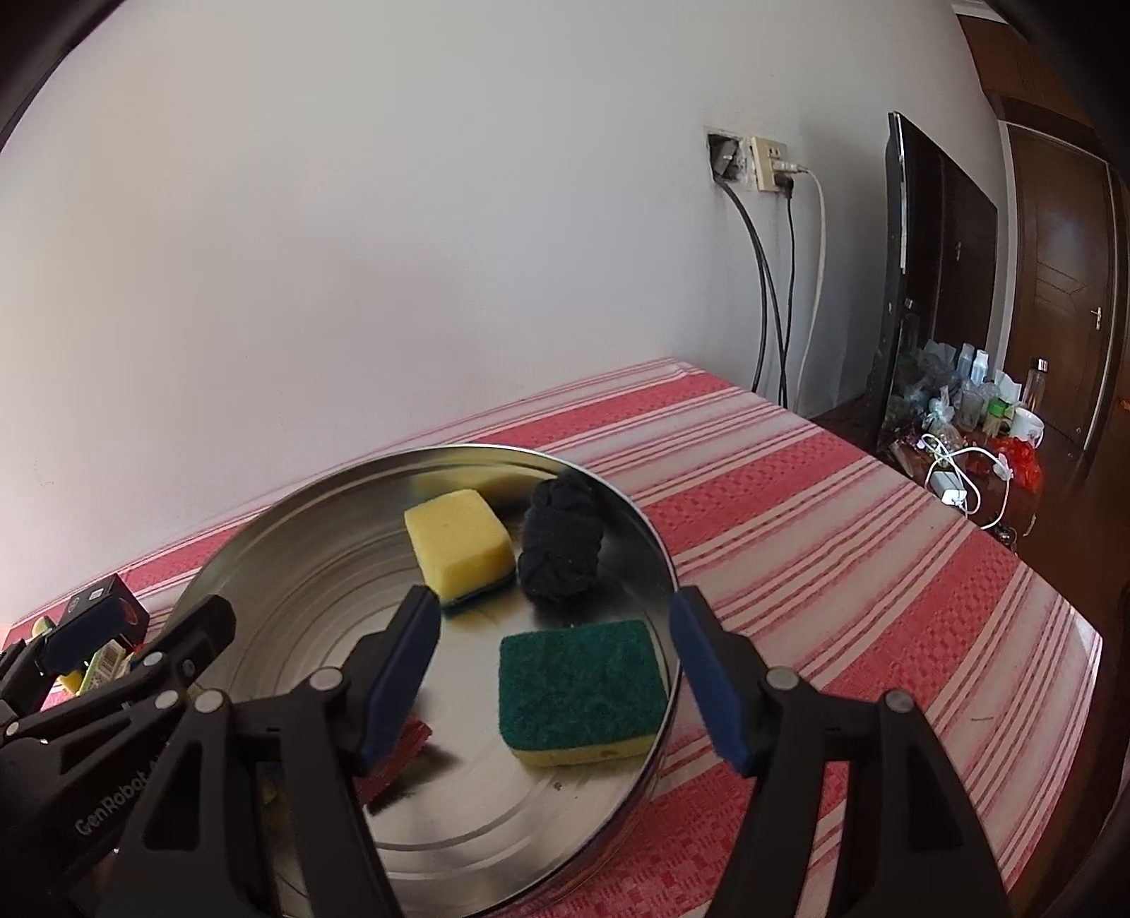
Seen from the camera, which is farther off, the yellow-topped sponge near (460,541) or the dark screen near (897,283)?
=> dark screen
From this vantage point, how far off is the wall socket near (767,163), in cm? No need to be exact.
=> 44
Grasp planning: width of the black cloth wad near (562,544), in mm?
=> 42
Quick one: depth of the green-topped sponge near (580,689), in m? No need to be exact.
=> 0.16
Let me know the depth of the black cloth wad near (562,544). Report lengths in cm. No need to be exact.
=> 21
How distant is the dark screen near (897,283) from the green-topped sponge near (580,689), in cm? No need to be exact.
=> 65
